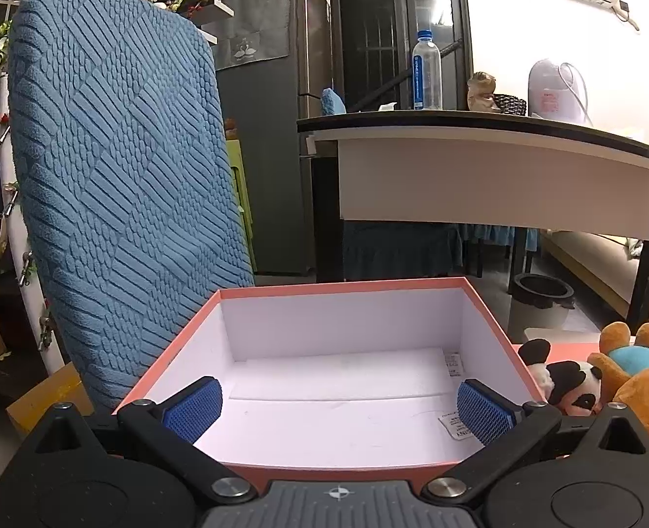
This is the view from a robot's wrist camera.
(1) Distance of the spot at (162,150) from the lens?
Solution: I'd estimate 365 millimetres.
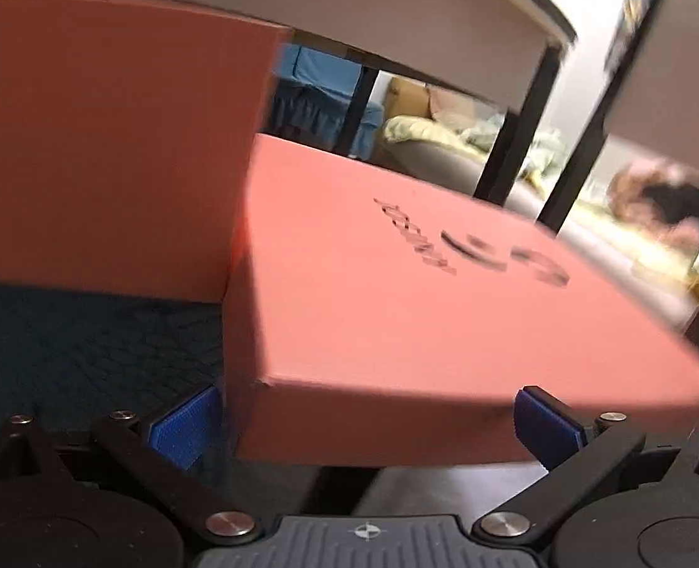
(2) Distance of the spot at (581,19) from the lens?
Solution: I'd estimate 2310 millimetres.
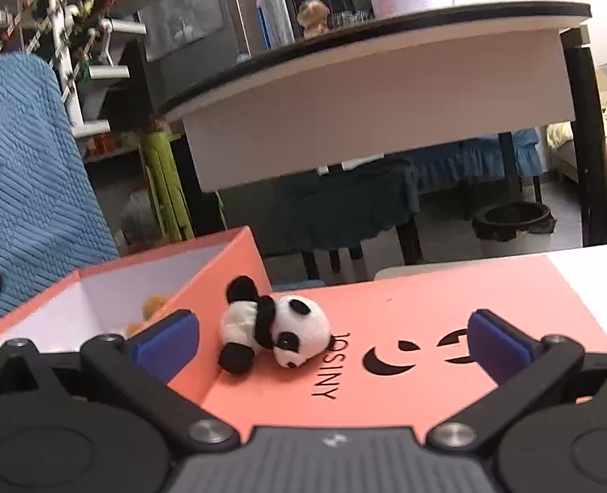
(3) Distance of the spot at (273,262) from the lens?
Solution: I'd estimate 2090 millimetres.
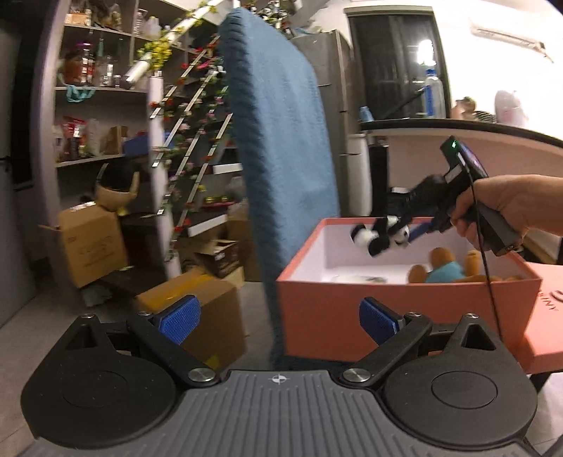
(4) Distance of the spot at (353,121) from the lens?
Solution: I'd estimate 1872 millimetres.
